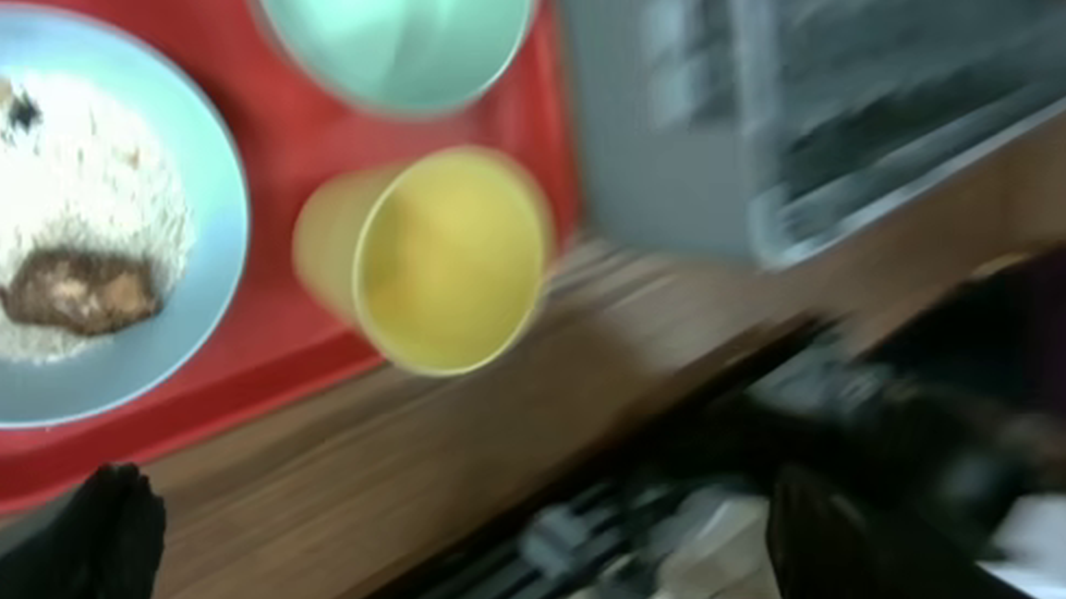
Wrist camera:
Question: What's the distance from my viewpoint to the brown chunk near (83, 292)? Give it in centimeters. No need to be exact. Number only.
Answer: 23

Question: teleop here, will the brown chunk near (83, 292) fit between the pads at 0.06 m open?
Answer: yep

